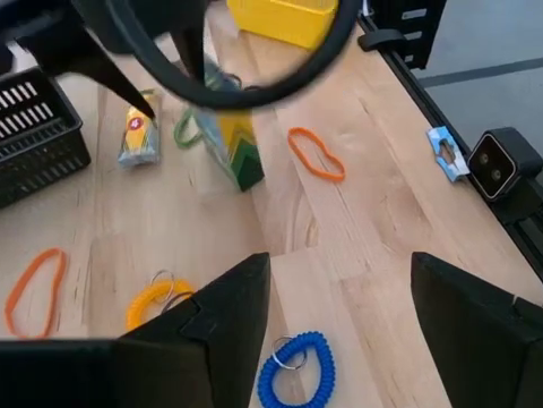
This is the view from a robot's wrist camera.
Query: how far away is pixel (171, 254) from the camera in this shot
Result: 30.5cm
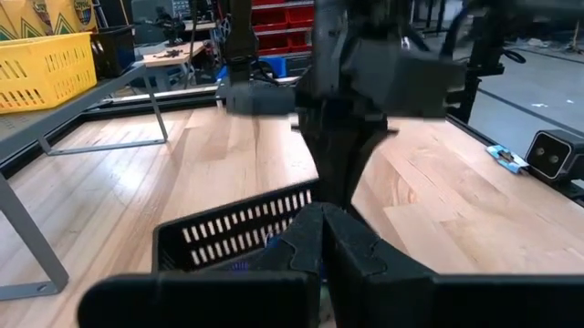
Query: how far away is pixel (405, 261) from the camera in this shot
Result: 6.3cm
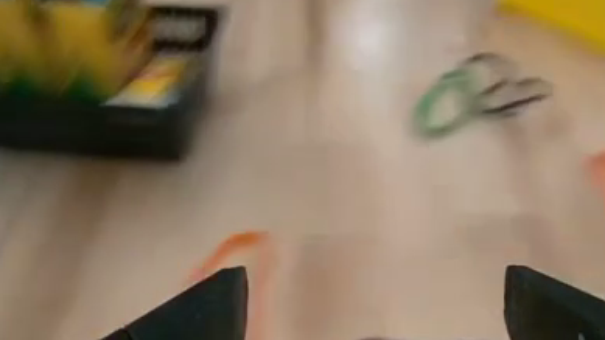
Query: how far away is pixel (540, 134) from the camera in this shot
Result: 34.2cm
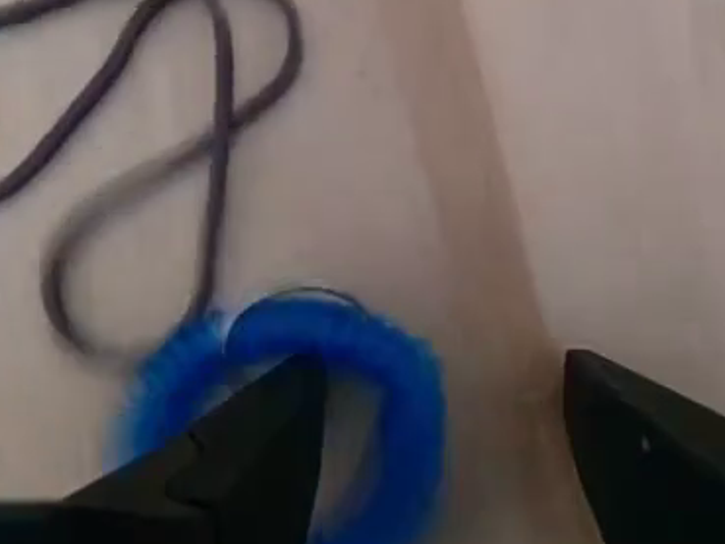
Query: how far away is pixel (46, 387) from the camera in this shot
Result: 11.0cm
